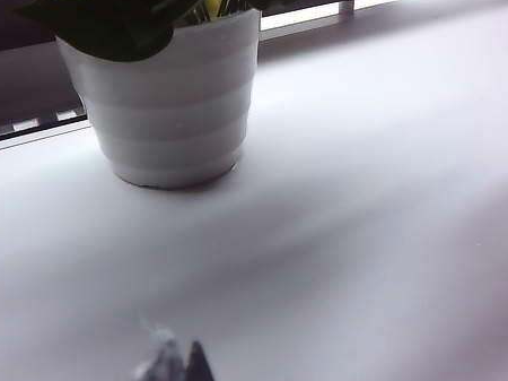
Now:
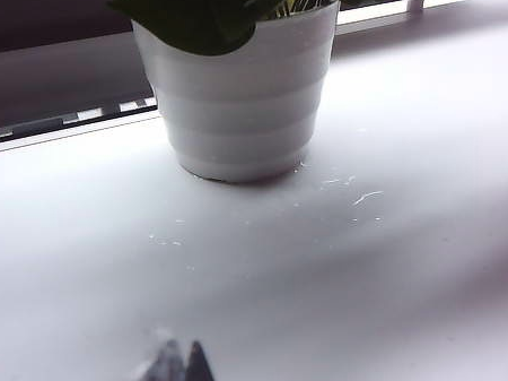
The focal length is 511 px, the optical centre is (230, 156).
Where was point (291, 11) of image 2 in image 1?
[215, 17]
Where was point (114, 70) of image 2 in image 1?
[47, 81]
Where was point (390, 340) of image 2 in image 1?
[318, 333]
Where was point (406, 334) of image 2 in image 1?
[334, 325]
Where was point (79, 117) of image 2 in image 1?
[15, 128]
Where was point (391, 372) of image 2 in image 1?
[318, 363]
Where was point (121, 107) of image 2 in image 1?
[58, 117]
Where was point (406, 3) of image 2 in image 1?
[338, 6]
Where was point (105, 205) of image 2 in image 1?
[36, 218]
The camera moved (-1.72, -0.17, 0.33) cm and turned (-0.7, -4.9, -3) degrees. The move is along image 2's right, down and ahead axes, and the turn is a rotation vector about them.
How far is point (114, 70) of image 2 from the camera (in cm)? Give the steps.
In image 1: (47, 81)
Lens distortion: small
Without the rotation = (47, 81) rotated by (0.7, 4.9, 3) degrees = (99, 69)
Parallax in x = 99 - 114 = -15 px
Pixels from centre = 99 - 230 = -131 px
Depth = (focal length * move right - pixels from centre * move ahead) / parallax = (511 * (-1.72) - (-131) * 0.33) / (-15) = (-878.92 - (-43.23)) / (-15) = -835.69 / (-15) = 55.7 cm
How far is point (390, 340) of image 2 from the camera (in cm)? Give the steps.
In image 1: (318, 333)
Lens distortion: small
Without the rotation = (318, 333) rotated by (0.7, 4.9, 3) degrees = (354, 335)
Parallax in x = 354 - 390 = -36 px
Pixels from centre = 354 - 230 = 124 px
Depth = (focal length * move right - pixels from centre * move ahead) / parallax = (511 * (-1.72) - 124 * 0.33) / (-36) = (-878.92 - 40.92) / (-36) = -919.84 / (-36) = 25.6 cm
